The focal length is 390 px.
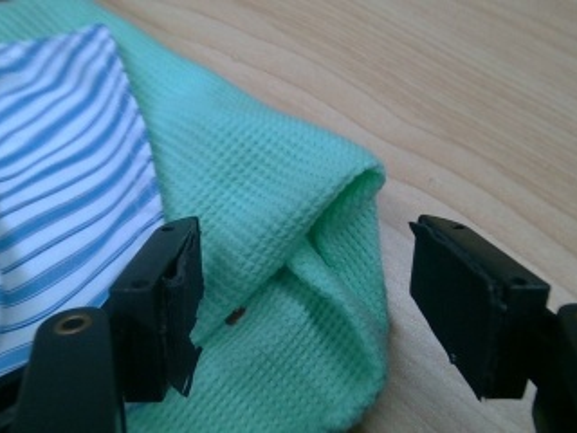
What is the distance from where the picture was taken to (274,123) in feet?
0.342

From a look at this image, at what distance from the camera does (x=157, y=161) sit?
0.357 feet

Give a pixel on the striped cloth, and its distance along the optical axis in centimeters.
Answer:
[9, 197], 10.3 centimeters

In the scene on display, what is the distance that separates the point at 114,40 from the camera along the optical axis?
13.2 cm

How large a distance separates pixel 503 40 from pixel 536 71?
0.066ft

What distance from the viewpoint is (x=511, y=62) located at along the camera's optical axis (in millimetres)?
168

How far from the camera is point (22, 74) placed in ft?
0.402

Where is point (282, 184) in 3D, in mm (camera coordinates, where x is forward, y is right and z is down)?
(97, -2, -8)

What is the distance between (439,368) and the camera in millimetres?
114

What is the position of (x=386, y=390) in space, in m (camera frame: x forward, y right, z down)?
(0.110, 0.027, 0.049)

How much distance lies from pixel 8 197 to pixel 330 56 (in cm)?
12.9

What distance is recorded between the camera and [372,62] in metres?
0.165

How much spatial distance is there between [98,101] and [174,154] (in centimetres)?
3.4

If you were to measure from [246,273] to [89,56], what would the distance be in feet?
0.305

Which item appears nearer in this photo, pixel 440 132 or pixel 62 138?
pixel 62 138

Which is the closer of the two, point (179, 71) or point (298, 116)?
point (179, 71)

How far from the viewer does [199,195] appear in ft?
0.328

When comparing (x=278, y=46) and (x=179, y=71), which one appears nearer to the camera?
(x=179, y=71)
